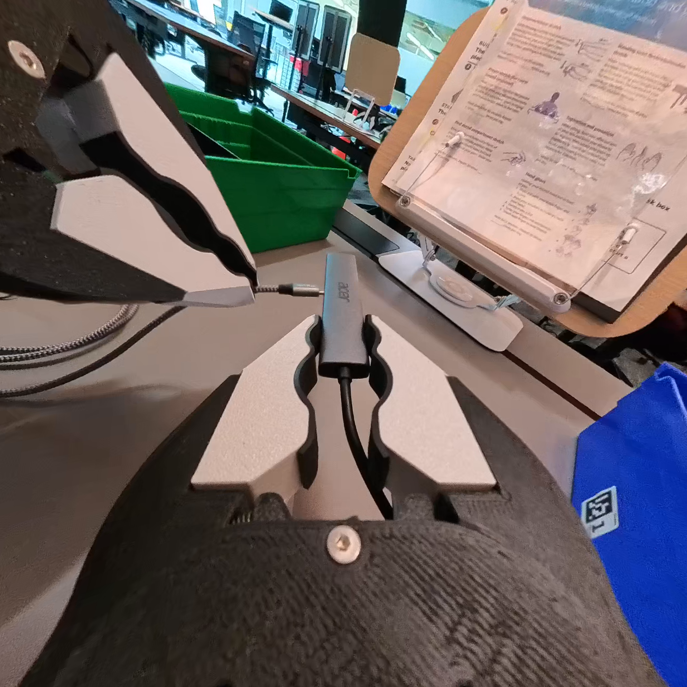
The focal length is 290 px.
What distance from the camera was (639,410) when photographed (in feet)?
0.784

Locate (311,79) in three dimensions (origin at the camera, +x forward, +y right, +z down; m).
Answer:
(3.470, -0.390, -3.177)

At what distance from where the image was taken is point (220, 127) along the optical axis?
0.406 metres

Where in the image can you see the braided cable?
[265, 288]

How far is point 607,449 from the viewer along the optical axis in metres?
0.244

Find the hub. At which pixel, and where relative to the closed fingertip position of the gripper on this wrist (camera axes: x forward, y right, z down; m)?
[340,312], offset (-0.010, -0.001, -0.001)

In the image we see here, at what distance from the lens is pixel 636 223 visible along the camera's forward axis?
0.893ft

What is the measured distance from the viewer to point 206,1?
4189 millimetres

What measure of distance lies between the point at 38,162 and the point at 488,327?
44.4 cm

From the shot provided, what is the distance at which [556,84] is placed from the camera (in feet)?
0.955

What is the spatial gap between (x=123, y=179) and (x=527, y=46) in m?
0.422

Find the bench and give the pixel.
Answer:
(111, 371)

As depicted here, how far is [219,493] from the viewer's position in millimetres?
61

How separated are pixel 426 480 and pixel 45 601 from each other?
0.155m

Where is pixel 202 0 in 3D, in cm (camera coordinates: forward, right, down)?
(416.0, -203.7, -495.0)

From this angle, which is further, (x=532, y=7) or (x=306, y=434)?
(x=532, y=7)

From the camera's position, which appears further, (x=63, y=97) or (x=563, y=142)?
(x=563, y=142)

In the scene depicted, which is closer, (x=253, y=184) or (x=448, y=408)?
(x=448, y=408)

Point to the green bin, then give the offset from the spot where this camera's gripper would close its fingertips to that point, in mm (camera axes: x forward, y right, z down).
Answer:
(282, 193), offset (145, -63, -140)

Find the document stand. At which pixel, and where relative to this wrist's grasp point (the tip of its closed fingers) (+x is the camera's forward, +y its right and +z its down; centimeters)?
[539, 148], offset (14.5, 20.2, -18.6)

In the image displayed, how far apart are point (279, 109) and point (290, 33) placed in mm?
916

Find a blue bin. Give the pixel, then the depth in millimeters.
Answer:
(639, 483), 185 millimeters

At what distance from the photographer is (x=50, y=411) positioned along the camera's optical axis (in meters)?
0.154
